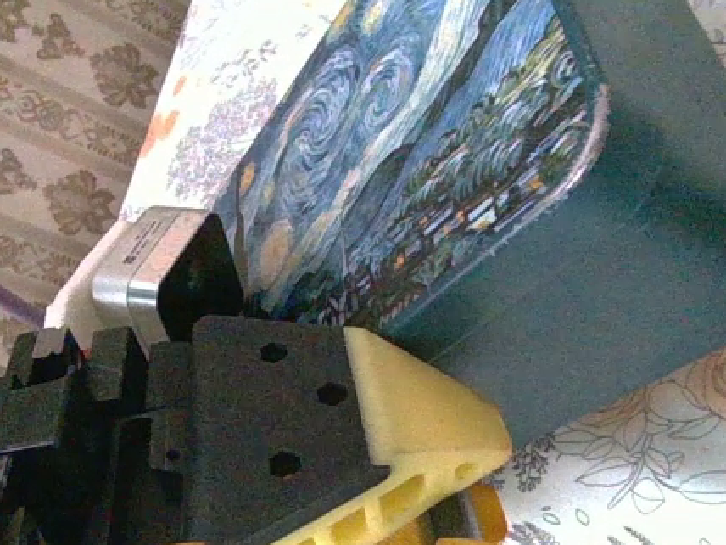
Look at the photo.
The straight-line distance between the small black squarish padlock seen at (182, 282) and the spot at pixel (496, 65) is 3.9 inches.
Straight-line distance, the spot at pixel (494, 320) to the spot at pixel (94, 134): 25.0 inches.
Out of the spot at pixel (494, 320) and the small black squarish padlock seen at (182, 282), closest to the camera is the spot at pixel (494, 320).
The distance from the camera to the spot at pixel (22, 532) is 4.0 inches.
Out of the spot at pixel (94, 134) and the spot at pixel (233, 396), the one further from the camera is the spot at pixel (94, 134).
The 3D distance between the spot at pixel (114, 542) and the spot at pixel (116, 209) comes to 24.7 inches.
